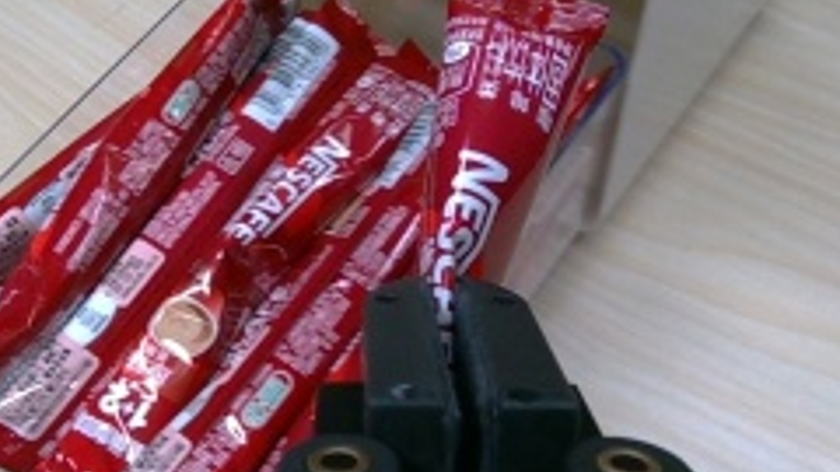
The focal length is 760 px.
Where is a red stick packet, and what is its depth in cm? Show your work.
Location: (148, 141)
Opposite edges: (78, 175), (140, 226)
Span in pixels = √((140 − 78)² + (226 − 175)²) = 80 px
Actual span ≈ 2.0 cm
Depth = focal length × actual span ÷ span in pixels = 760 × 2.0 ÷ 80 = 19.0 cm
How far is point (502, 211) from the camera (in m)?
0.109
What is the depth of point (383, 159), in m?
0.195
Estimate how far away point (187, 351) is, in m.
0.179
